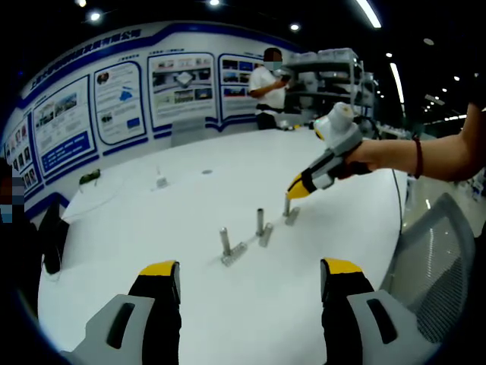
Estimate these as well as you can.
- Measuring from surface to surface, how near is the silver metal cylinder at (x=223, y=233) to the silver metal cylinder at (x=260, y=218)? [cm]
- 6.3 cm
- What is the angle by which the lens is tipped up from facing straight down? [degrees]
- 63 degrees
